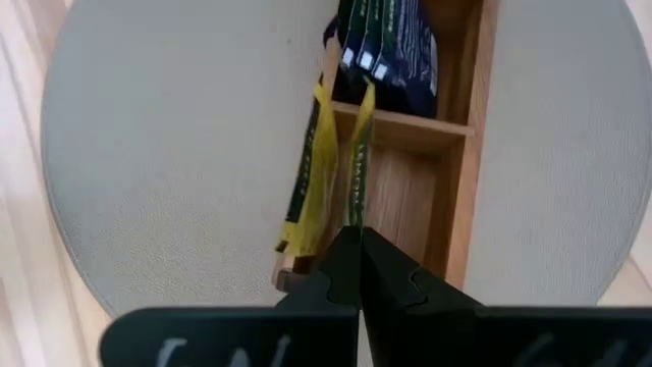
### Pixel column 95, row 168 and the yellow tea sachet seen at column 359, row 167: which of them is farther from the lens?
pixel column 95, row 168

### From where the camera is, is the wooden tray seen at column 471, row 162 the more distant one compared to pixel column 550, row 116? Write 1 for yes and 0 for no.
0

### What's the range from the camera to pixel column 171, row 277 in mm? A rough figure will do.
~188 millimetres

### Estimate depth: pixel column 609, row 149. (Unit: mm) A rough figure will do.
~194 millimetres

### How far is pixel column 620, row 37 from where the picture was taken in mm? A rough figure will do.
~207 millimetres

### Order pixel column 131, row 67 and pixel column 519, row 276 by distance to the camera: which is closest?
pixel column 519, row 276

### Estimate, in the real 3D scene, the distance from pixel column 95, row 168 to the wooden tray seen at column 471, row 162. (Unit: mm) A rough figure will do.
~214 millimetres

